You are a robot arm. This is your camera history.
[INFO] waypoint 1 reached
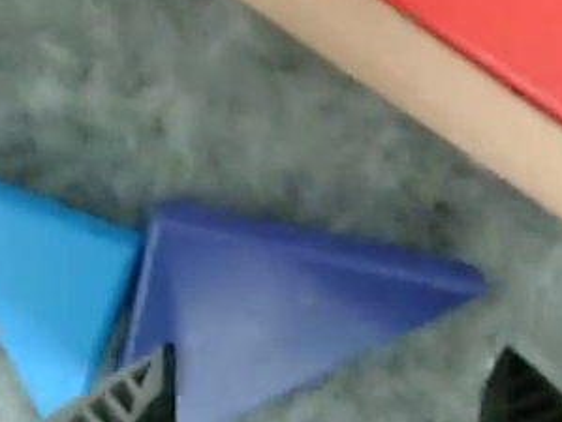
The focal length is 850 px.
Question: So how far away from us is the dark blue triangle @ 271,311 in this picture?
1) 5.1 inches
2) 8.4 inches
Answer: 1)

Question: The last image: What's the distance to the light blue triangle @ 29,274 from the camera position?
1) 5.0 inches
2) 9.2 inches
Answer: 1)

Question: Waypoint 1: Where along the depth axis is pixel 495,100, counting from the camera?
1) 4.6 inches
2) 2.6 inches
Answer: 1)

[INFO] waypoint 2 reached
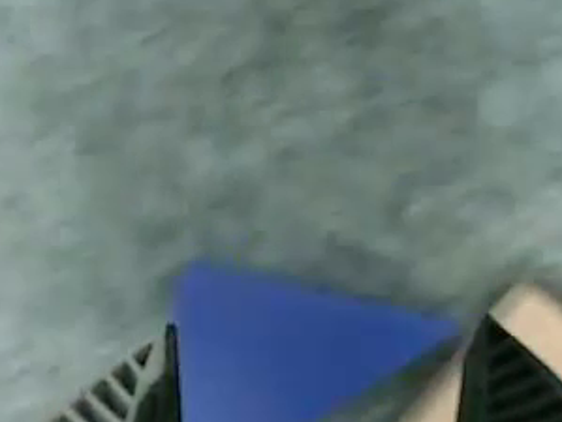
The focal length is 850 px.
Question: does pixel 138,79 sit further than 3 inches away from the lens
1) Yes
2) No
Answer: 1)

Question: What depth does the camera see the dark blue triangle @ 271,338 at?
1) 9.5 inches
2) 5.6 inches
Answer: 2)

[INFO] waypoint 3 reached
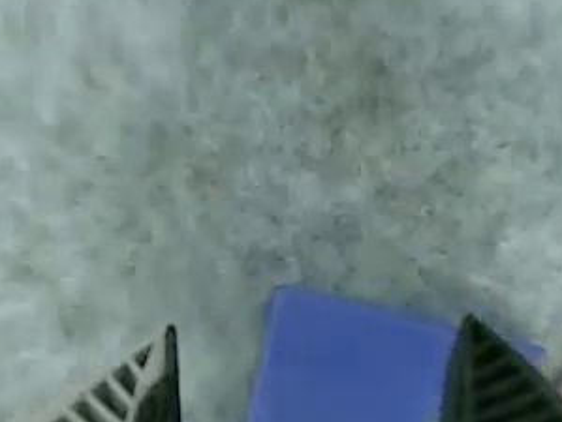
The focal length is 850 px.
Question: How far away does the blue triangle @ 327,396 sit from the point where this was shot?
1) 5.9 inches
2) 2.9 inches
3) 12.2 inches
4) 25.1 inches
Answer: 1)

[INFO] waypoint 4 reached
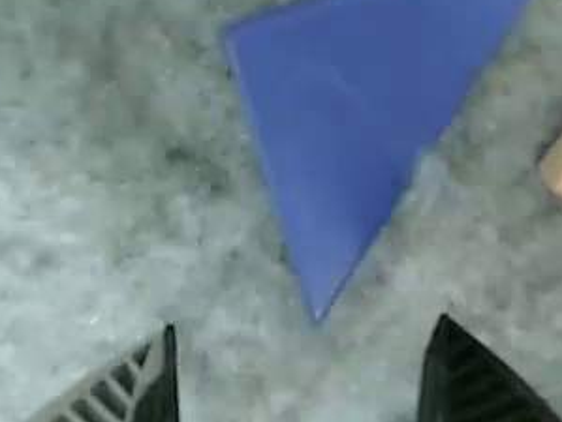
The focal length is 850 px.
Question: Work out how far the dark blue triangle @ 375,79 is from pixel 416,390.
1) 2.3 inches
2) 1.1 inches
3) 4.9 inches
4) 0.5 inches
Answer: 1)

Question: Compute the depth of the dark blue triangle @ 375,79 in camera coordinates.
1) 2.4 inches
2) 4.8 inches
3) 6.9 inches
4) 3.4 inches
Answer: 2)

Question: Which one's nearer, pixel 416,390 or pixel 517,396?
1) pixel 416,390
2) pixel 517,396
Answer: 2)

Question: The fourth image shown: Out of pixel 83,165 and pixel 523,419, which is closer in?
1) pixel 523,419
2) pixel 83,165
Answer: 1)

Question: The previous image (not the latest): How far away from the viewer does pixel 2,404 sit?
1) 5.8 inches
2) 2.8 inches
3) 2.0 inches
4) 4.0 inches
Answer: 1)

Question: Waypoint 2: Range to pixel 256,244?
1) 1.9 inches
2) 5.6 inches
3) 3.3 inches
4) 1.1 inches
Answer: 2)

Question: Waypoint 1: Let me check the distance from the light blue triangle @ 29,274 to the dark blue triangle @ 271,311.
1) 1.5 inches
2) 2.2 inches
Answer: 1)

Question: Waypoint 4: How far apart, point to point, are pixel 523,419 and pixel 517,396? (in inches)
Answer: 0.2 inches

